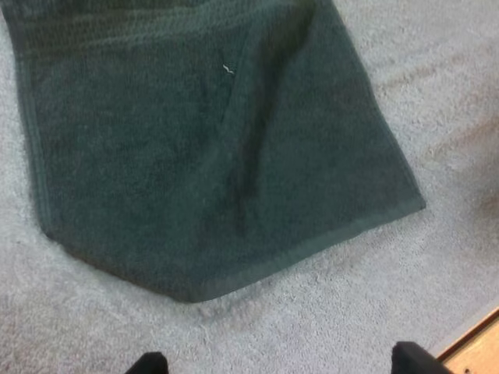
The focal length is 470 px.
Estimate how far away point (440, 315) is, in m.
0.339
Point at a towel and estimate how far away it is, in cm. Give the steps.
Position in the image: (210, 148)
Opposite edges: (30, 163), (376, 103)
Size in the image = √((376 - 30)² + (163 - 103)²) = 351 px
Real size ≈ 24.5 cm
Distance = focal length × real size / size in the image = 470 × 24.5 / 351 = 32.8 cm
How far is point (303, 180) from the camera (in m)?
0.334
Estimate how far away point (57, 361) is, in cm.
27.1
